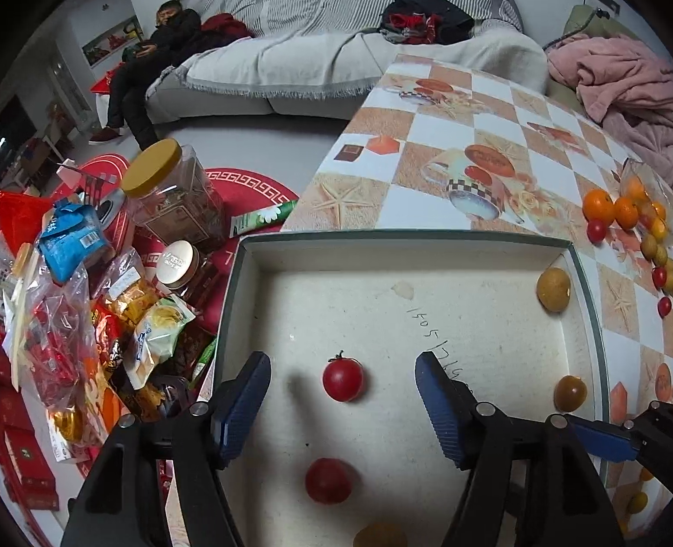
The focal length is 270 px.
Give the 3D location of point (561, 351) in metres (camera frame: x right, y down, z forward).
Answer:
(0.147, 0.049, 0.122)

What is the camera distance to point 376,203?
18.9cm

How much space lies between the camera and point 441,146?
8.55 inches

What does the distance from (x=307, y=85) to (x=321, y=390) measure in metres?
0.977

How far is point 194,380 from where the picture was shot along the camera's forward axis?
24.7cm

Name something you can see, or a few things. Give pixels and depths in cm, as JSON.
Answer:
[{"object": "red cherry tomato", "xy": [342, 381], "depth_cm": 11.6}, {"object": "shallow box", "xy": [448, 240], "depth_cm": 13.6}, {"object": "table", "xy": [470, 120], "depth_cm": 24.1}]

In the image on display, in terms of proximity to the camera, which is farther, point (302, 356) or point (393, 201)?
point (393, 201)

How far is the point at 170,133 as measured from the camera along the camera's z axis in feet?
4.541

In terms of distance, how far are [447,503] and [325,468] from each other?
0.231ft

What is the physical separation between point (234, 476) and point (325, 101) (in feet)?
3.422

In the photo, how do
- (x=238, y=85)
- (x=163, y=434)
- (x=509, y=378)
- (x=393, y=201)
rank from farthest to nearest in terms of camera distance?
1. (x=238, y=85)
2. (x=393, y=201)
3. (x=509, y=378)
4. (x=163, y=434)

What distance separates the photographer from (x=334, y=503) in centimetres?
8.8

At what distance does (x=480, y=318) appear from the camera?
13.9 cm

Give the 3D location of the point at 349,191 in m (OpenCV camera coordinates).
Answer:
(0.010, -0.063, 0.197)

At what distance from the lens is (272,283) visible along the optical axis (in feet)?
0.529

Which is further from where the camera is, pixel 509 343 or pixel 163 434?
pixel 509 343

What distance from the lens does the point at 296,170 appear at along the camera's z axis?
1.020 m

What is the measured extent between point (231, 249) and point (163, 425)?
0.384 metres
